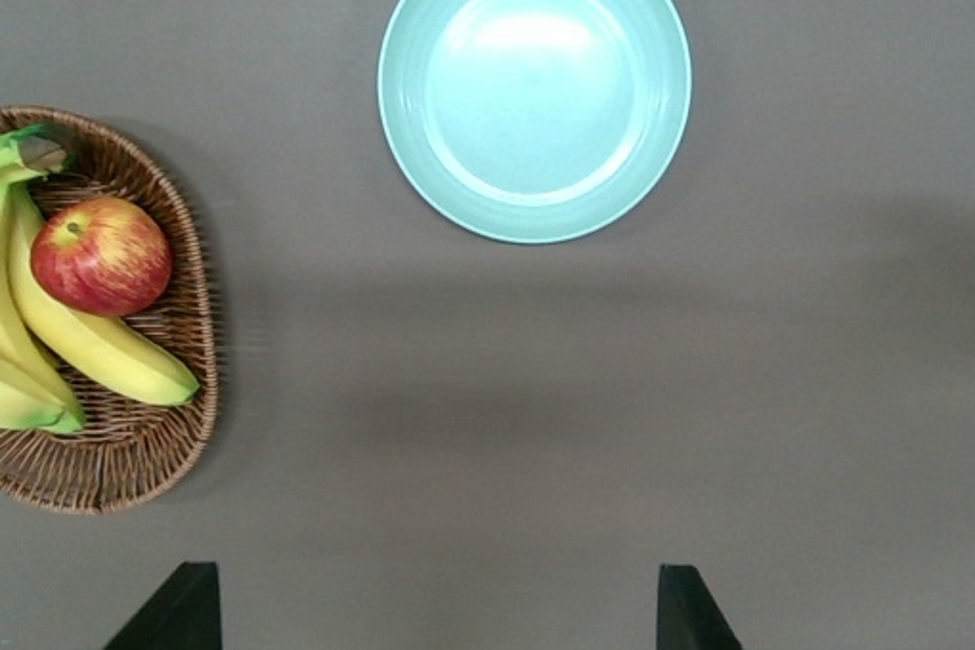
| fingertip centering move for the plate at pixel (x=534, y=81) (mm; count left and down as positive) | (-40, -177) |
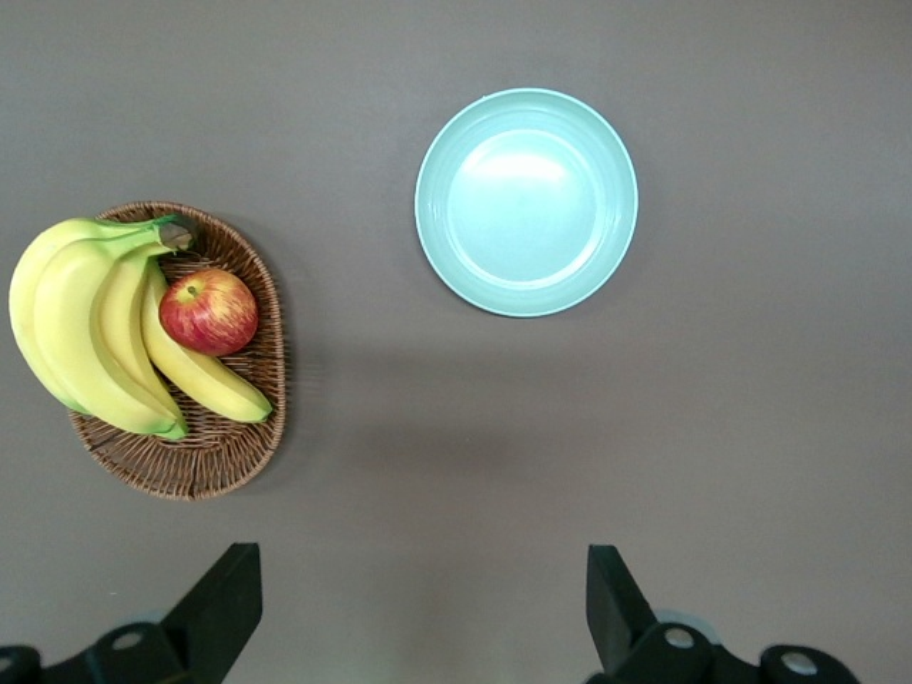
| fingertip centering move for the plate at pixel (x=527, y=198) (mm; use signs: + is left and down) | (-71, -168) |
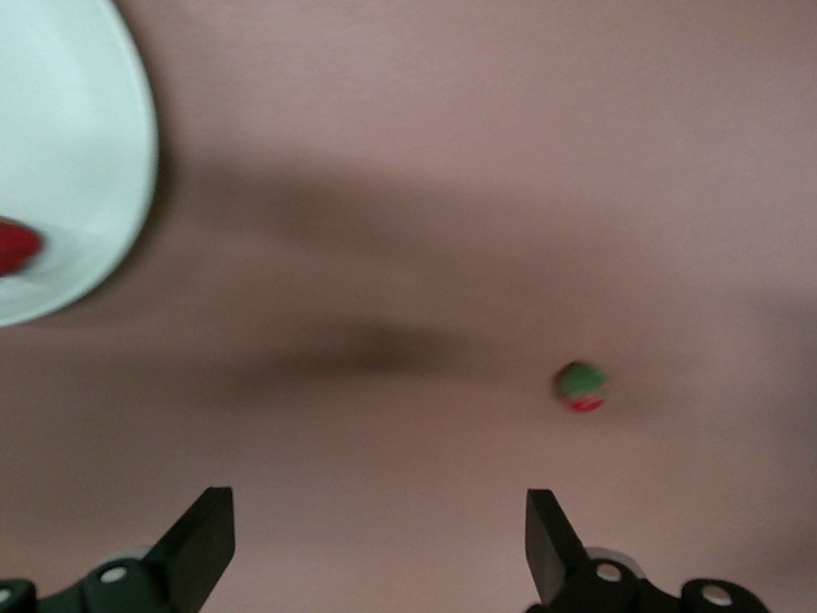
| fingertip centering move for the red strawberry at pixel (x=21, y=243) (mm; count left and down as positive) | (170, -88) |
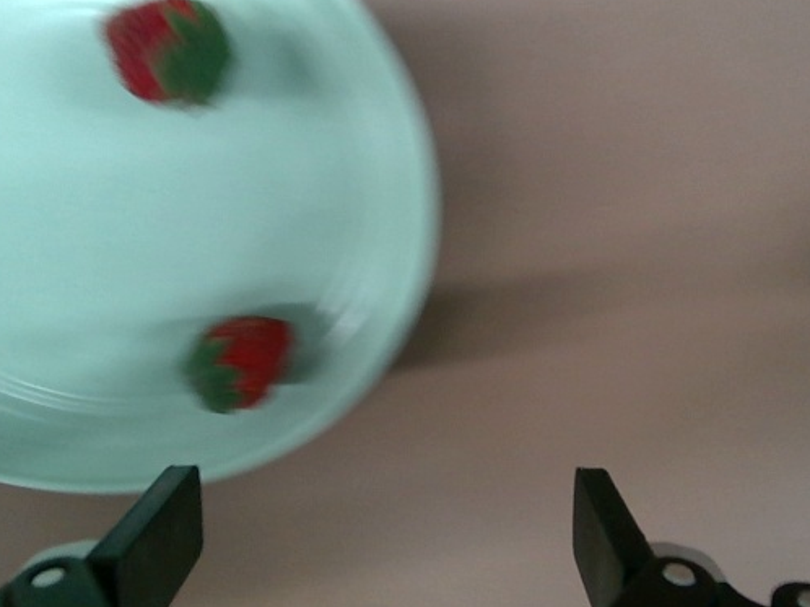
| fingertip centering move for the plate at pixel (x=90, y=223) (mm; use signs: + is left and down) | (99, -65) |
